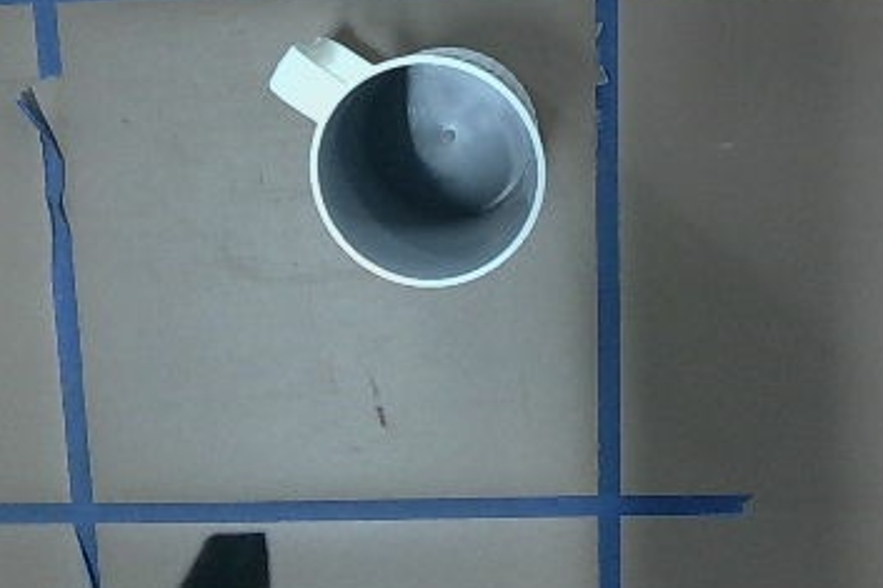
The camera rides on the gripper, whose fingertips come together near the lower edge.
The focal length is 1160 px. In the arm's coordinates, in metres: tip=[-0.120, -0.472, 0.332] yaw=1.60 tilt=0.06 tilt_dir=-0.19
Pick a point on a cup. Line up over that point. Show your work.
Cup: pixel (426, 168)
Where the gripper would land: (564, 153)
Offset right in the image ≈ -0.059 m
Offset up in the image ≈ -0.006 m
Image right, in the arm's axes = (cos(yaw), sin(yaw)) = (cos(1.60), sin(1.60)) = (-0.029, 1.000)
Image up, in the arm's axes = (-sin(yaw), cos(yaw)) = (-1.000, -0.029)
Move = offset right × image right + offset up × image up = -0.059 × (-0.029, 1.000) + (-0.006) × (-1.000, -0.029) = (0.008, -0.059) m
Target = tip + move = (-0.120, -0.472) + (0.008, -0.059) = (-0.112, -0.531) m
Distance to move = √(0.008² + (-0.059)²) = 0.060 m
Already lined up (within 0.02 m)? 0.060 ≥ 0.02, so no
